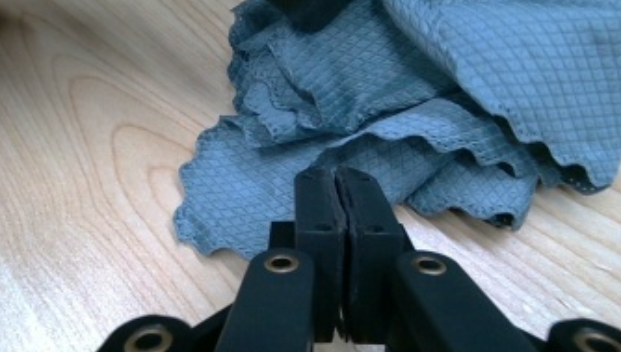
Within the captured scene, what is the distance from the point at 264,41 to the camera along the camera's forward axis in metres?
0.131

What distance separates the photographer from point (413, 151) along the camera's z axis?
0.100 metres

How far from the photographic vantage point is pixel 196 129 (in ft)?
0.436

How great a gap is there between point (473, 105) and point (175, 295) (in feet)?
0.295

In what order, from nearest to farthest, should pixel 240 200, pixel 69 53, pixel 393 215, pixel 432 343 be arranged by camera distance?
pixel 432 343 → pixel 393 215 → pixel 240 200 → pixel 69 53

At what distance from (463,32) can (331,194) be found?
2.25 inches

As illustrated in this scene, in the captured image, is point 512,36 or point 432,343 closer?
point 432,343

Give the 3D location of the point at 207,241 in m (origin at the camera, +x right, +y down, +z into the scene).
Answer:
(-0.029, 0.018, 0.111)

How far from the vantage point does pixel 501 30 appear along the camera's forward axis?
10.7 cm

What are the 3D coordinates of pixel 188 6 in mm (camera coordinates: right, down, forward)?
(-50, -69, 165)

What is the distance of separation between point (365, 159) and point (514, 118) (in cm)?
3.9

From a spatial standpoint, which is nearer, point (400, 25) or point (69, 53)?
point (400, 25)

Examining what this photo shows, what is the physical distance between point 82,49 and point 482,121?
0.142 m

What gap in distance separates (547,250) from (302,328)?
92 mm

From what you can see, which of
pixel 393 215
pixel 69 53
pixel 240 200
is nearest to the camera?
pixel 393 215

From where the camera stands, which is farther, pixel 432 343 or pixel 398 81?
pixel 398 81

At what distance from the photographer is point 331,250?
7.3cm

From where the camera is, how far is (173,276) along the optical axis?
10.7 cm

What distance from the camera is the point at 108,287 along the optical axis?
0.342 ft

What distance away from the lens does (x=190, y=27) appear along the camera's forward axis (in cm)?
15.9

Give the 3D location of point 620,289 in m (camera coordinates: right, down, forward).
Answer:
(0.084, 0.031, 0.110)

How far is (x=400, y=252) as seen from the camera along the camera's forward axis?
72 mm

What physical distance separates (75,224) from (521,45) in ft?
0.429
